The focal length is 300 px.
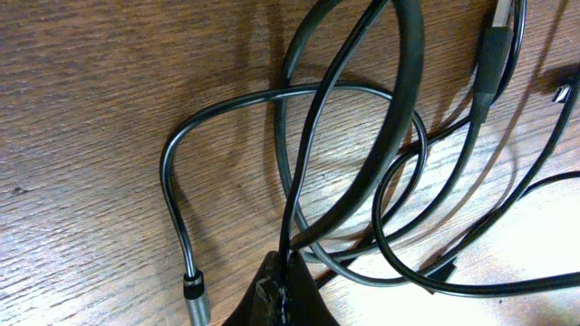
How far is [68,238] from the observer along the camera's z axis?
0.095m

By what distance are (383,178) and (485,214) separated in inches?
3.67

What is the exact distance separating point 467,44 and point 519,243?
0.171 meters

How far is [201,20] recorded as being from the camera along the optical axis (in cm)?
8.3

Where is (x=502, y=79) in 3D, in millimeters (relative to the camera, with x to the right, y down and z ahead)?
(96, -38, 133)

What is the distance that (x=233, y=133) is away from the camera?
3.95 inches

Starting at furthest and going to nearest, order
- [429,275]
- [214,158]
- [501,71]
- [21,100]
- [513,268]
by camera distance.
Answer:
[513,268] > [429,275] > [501,71] > [214,158] > [21,100]

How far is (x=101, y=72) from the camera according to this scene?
0.262 ft

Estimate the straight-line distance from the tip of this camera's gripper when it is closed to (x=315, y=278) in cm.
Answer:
5.9

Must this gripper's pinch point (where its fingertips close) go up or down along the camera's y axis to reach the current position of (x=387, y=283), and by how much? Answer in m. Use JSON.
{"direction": "down", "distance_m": 0.033}

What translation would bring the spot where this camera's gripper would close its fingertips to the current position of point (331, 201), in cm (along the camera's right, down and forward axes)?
(1.9, -1.7, 3.4)

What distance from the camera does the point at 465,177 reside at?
6.18 inches

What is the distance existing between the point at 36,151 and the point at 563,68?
22.6cm

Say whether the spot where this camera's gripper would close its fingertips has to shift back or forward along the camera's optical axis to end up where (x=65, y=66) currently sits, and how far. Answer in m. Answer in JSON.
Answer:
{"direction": "back", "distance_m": 0.019}

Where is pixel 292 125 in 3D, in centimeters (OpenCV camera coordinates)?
(0.1, -1.4, 10.7)

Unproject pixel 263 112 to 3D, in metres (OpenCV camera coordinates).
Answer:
(-0.009, -0.017, 0.101)

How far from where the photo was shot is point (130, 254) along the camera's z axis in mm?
105

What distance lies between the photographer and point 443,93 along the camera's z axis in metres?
0.127

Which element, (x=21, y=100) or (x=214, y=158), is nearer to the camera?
(x=21, y=100)

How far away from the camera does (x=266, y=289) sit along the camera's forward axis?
0.068 metres

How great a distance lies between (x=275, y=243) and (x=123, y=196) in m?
0.062

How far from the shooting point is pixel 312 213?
128 millimetres

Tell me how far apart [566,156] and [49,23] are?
263mm

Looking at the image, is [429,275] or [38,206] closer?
[38,206]

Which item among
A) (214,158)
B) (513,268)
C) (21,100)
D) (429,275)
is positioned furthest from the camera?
(513,268)

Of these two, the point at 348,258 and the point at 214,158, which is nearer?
the point at 214,158

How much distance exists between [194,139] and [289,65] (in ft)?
0.128
